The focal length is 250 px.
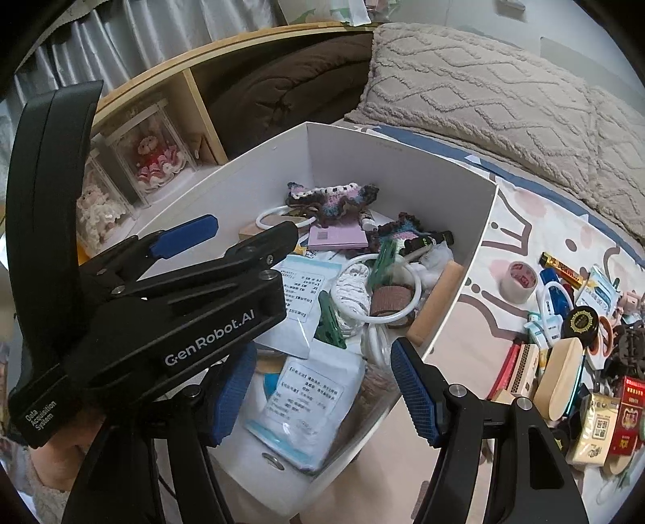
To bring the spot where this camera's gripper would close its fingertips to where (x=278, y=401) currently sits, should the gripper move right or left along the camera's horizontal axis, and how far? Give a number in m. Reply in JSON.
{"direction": "left", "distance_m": 0.036}

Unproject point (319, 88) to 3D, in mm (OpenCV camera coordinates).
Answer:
(-13, -441, 456)

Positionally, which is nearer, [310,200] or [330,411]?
[330,411]

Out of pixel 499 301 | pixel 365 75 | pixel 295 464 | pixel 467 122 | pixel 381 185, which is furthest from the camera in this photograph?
pixel 365 75

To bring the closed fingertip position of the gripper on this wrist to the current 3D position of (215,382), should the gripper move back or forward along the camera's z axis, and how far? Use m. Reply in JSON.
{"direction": "back", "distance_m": 0.052}

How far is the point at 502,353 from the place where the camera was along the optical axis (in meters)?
0.20

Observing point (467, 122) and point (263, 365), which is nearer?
point (263, 365)

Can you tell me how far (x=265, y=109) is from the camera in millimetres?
403

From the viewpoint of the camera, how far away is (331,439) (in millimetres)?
153

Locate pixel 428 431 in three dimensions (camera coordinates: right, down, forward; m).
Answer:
(0.033, 0.049, 0.063)

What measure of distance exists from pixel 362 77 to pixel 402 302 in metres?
0.65

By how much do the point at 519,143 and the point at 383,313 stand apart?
0.53m

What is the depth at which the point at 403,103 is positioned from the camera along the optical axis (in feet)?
1.59

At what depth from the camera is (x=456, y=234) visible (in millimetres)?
267

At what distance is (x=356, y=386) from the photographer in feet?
0.53

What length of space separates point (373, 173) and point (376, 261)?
12.7 centimetres

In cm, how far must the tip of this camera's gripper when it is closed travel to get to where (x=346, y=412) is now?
6.6

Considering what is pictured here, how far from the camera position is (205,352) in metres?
0.07

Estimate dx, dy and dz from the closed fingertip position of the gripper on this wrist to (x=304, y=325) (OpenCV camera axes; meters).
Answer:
(-0.017, 0.000, 0.063)

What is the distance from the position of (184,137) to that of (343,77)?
42.6 centimetres

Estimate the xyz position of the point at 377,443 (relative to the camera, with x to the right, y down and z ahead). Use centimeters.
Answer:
(4.6, 14.5, 18.0)

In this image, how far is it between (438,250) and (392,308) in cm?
9.3

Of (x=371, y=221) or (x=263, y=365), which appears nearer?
(x=263, y=365)

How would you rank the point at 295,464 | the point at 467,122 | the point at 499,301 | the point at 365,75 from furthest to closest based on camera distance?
1. the point at 365,75
2. the point at 467,122
3. the point at 499,301
4. the point at 295,464

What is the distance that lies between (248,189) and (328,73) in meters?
0.43

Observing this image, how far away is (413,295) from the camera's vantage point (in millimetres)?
206

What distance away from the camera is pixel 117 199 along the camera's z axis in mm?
386
